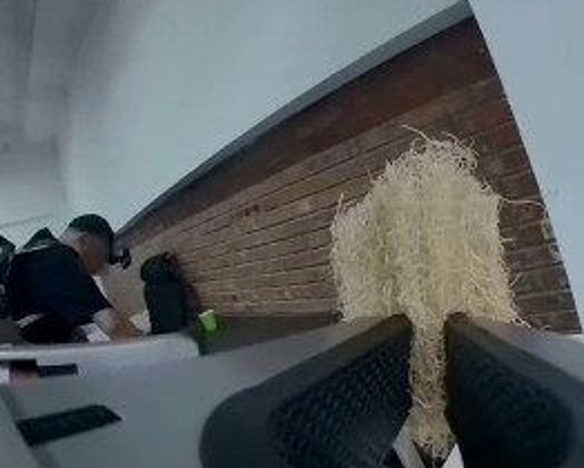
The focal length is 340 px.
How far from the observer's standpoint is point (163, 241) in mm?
2324

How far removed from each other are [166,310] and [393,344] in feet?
7.380

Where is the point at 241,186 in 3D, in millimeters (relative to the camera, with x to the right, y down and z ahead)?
(-205, -188, 1426)

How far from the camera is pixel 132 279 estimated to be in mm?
3255

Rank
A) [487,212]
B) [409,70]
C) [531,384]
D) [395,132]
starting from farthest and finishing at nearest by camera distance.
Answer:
[395,132] → [409,70] → [487,212] → [531,384]

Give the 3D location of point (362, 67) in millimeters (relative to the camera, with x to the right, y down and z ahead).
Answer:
(149, -396, 740)

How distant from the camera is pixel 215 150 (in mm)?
1236

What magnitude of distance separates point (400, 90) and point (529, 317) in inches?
26.14

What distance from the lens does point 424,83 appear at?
2.319 feet

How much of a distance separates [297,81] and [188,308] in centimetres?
164.6

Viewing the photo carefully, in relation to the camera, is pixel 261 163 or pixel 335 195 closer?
pixel 335 195

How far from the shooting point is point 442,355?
0.336 feet

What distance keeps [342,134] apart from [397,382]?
3.014 feet

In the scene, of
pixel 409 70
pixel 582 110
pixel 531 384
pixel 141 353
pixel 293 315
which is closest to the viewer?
pixel 531 384

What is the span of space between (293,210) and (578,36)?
101.4 centimetres

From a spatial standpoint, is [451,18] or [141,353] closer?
[141,353]

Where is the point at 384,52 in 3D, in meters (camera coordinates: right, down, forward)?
(0.185, -0.403, 0.663)

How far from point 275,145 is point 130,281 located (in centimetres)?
270.9

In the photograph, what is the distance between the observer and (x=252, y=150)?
1.302 m

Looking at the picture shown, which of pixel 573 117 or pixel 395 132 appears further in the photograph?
pixel 395 132

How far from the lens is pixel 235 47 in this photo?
1.010 metres

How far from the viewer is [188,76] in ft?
4.185

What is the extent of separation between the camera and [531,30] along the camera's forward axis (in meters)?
0.356
